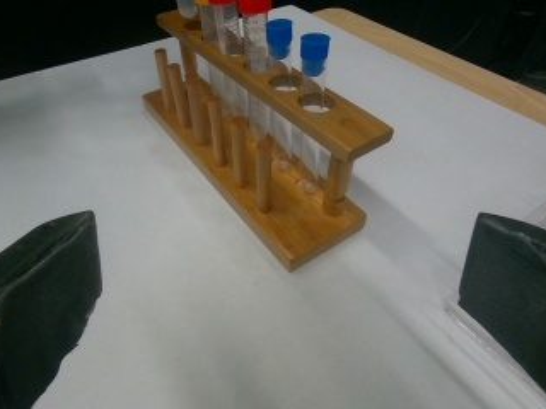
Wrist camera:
Question: How far back from the lens is the surface at [87, 227] in mm? Answer in JSON.
Answer: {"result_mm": 78}

Question: How far back from the lens is the surface at [50, 321] in mm? Answer in JSON.
Answer: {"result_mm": 65}

Question: How far back from the lens is the surface at [121, 275] in mm? Answer in JSON.
Answer: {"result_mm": 237}

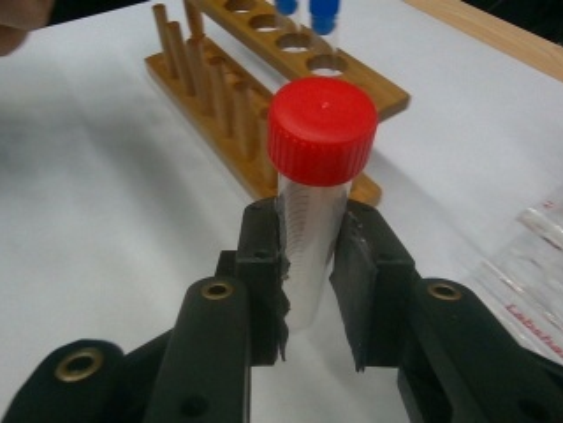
Question: How far back from the lens is the surface at [76, 78] in mm? Answer in JSON.
Answer: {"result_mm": 354}

Question: How far back from the lens is the surface at [512, 74] in mm? Answer in JSON.
Answer: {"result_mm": 351}

Question: How far back from the lens is the surface at [298, 214] in mm? Answer in JSON.
Answer: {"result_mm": 76}

